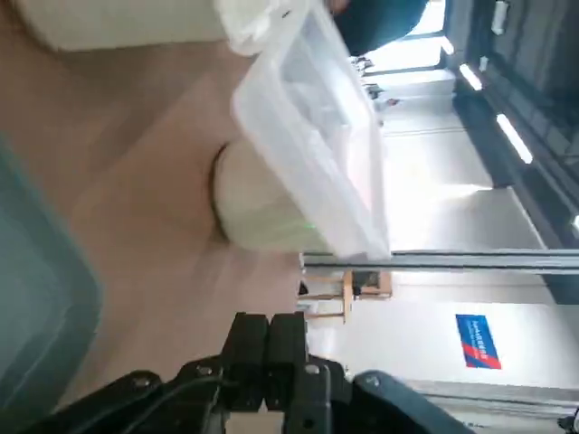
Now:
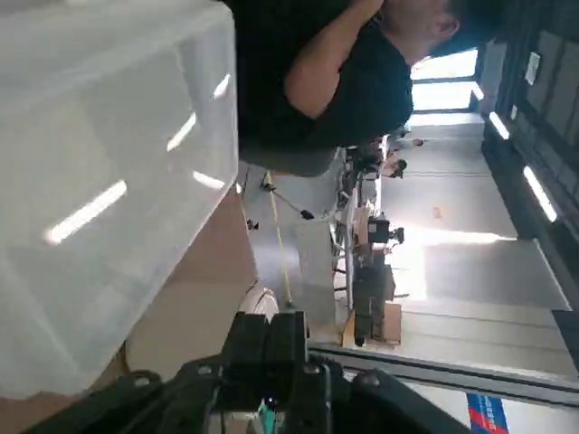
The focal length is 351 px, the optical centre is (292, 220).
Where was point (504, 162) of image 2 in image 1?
[476, 115]
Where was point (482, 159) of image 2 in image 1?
[455, 114]
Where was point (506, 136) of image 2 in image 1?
[478, 87]
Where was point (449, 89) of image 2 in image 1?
[419, 45]
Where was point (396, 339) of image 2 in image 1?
[388, 292]
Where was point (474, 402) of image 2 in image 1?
[466, 339]
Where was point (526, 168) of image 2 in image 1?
[498, 118]
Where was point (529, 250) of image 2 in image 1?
[505, 197]
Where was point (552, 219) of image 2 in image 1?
[526, 164]
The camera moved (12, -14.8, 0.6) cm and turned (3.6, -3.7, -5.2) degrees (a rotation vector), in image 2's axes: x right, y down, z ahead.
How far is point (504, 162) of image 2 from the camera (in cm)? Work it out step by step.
In image 1: (476, 115)
Lens distortion: small
With the camera's turn undone = (476, 115) rotated by (-3.6, 3.7, 5.2) degrees = (511, 154)
Parallax in y = 154 - 162 = -8 px, too small to triangulate
Depth ≈ 591.5 cm
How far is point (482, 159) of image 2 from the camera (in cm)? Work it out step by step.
In image 1: (455, 114)
Lens distortion: small
With the camera's turn undone = (455, 114) rotated by (-3.6, 3.7, 5.2) degrees = (489, 151)
Parallax in y = 151 - 159 = -8 px, too small to triangulate
Depth ≈ 633.7 cm
